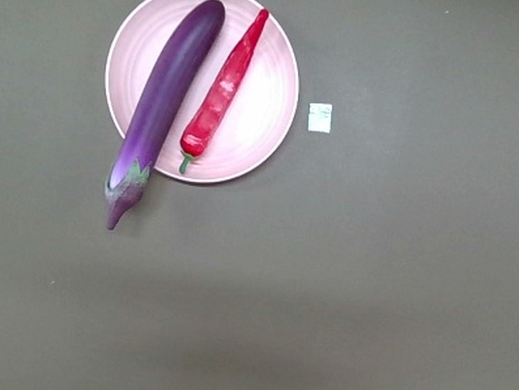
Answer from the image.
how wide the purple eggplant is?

1.5 inches.

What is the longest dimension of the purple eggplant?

9.4 inches.

